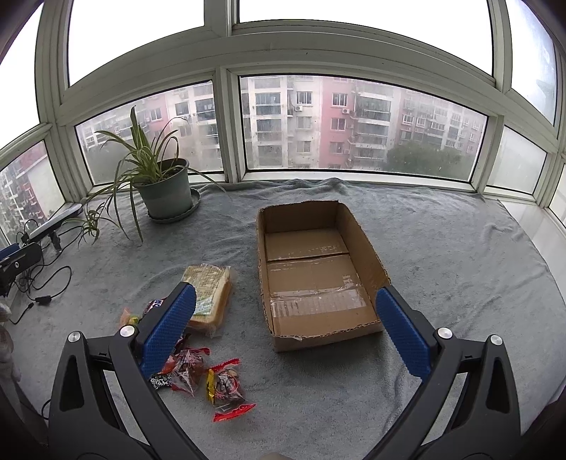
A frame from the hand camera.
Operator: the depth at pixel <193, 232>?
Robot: 45.4 cm.
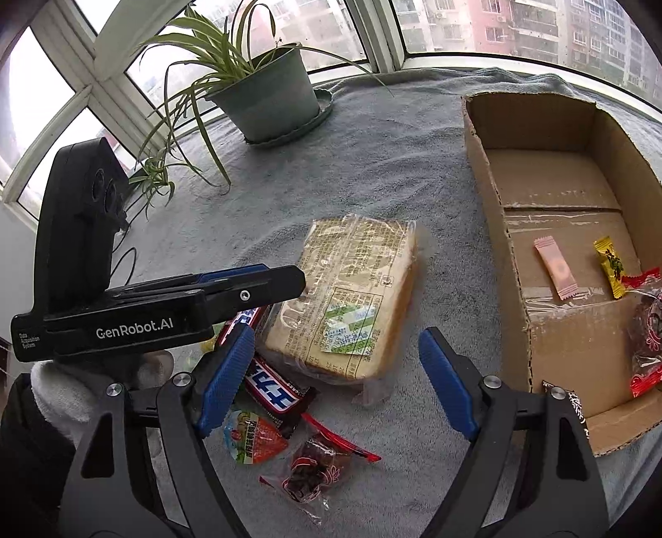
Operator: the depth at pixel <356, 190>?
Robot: 23.3 cm.
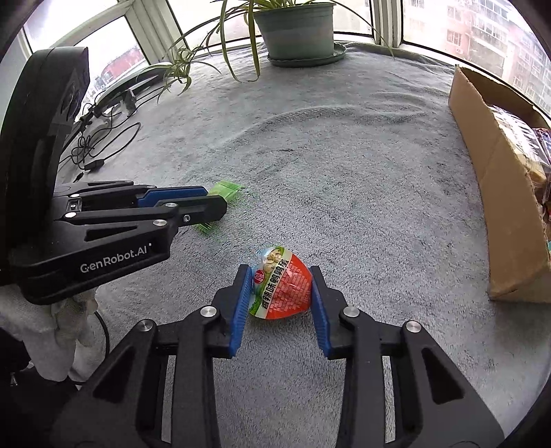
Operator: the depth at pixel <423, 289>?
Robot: 10.3 cm.
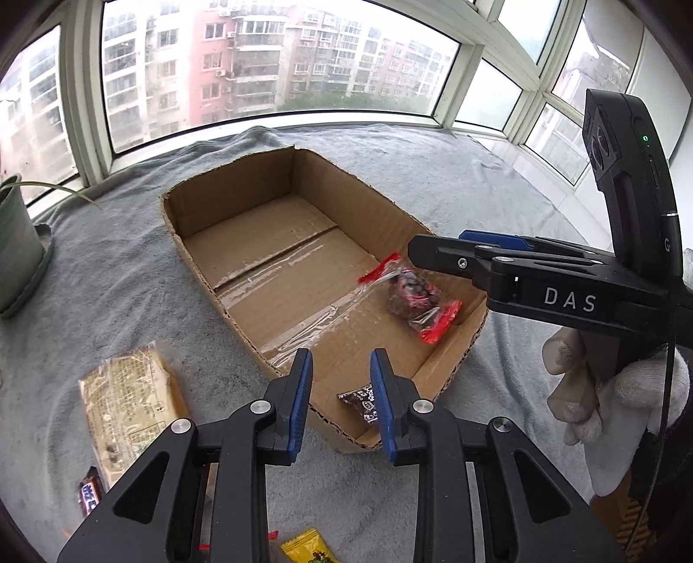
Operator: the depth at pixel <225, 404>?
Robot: 16.3 cm.
